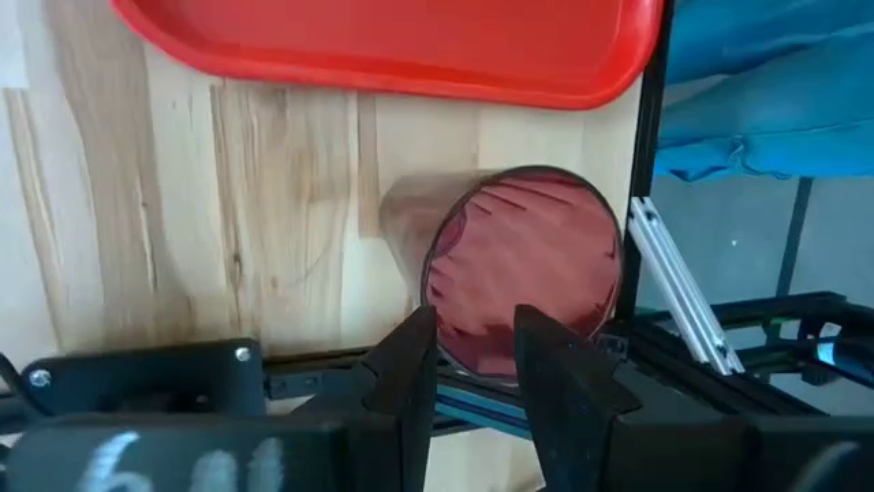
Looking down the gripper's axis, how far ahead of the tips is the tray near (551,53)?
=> 25.8 cm
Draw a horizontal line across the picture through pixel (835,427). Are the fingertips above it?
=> yes
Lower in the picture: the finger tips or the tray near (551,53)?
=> the finger tips
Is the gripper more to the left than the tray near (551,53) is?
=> yes
